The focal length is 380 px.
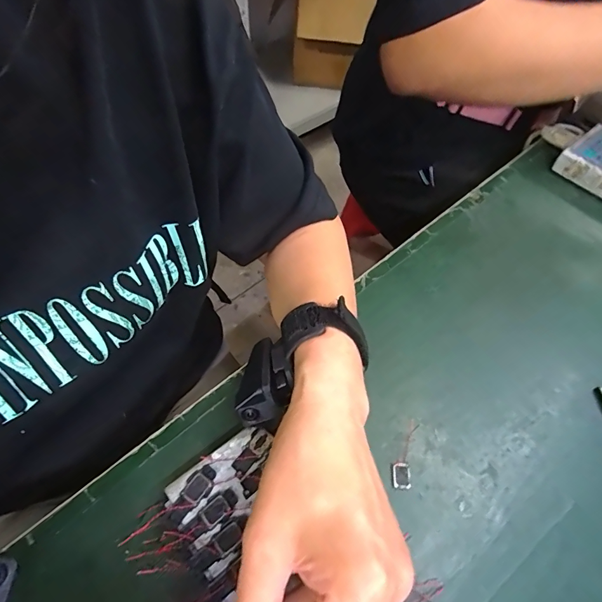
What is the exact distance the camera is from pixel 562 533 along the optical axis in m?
0.268

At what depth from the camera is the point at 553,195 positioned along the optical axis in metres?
0.454

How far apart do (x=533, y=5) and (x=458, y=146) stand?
0.790 ft

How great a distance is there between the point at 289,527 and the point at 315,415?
50mm

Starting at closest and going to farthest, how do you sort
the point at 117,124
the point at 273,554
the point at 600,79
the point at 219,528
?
the point at 273,554 < the point at 117,124 < the point at 219,528 < the point at 600,79

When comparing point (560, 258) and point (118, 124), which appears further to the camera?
point (560, 258)

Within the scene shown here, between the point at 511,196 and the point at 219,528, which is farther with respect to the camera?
the point at 511,196

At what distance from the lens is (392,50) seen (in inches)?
17.28

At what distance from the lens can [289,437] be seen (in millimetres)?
188

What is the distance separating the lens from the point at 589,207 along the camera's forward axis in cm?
44.5

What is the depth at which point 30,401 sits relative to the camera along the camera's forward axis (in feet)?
0.830

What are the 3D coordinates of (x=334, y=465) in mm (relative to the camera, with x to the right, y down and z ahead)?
(15, 75, 176)

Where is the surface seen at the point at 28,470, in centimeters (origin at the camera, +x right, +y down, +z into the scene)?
(-21.9, 13.7, 30.8)

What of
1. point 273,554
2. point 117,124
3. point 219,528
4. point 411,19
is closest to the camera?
point 273,554

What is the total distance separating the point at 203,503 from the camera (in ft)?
0.809

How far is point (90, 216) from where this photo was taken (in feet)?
0.737

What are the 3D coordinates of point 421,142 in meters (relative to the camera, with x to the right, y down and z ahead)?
(0.193, -0.254, 0.615)

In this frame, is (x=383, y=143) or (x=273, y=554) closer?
(x=273, y=554)

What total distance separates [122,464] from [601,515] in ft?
1.133

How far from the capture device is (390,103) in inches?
24.52

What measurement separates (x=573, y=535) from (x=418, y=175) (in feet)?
1.733

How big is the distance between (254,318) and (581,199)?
890 millimetres

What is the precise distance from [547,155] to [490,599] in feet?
1.590
